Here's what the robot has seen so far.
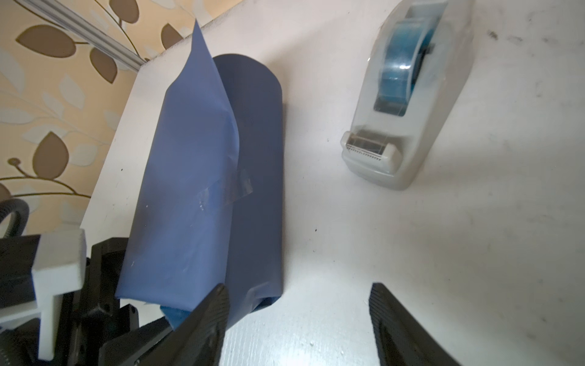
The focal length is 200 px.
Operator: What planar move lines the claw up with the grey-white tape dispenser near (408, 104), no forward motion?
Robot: To line the gripper up with the grey-white tape dispenser near (408, 104), it should move 7.3 cm to the right and 6.8 cm up.
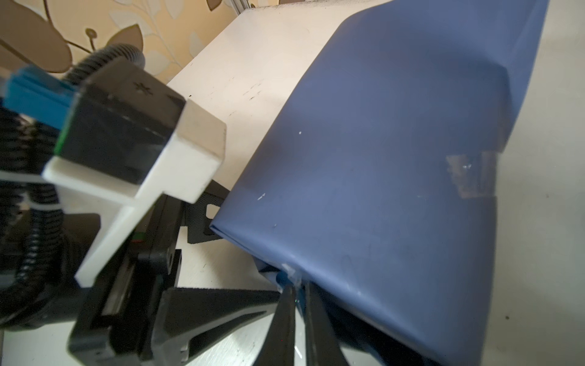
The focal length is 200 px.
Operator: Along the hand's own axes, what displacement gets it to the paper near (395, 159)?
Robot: To bring the fingertips to the paper near (395, 159), the gripper must move 5.2 cm to the right, 4.7 cm up and 3.8 cm forward.
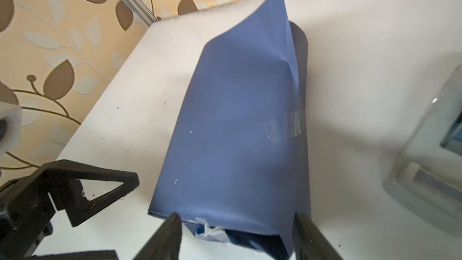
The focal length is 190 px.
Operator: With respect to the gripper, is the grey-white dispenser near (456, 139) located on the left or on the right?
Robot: From the hand's current position, the grey-white dispenser near (456, 139) is to the right.
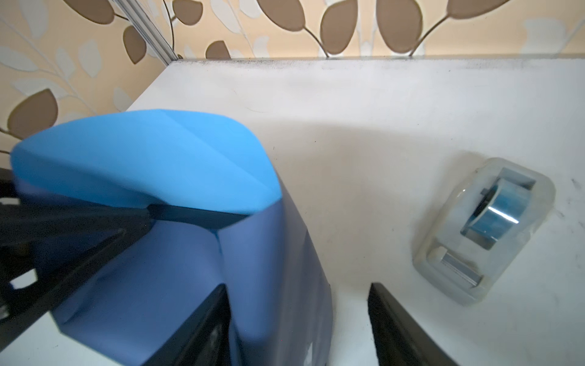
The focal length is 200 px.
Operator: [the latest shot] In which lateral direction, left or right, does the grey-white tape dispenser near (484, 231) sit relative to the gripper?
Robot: To center on the grey-white tape dispenser near (484, 231), the arm must translate right.
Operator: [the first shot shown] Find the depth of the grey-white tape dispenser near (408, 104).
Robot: The grey-white tape dispenser near (408, 104) lies at roughly 13.2 cm from the camera.
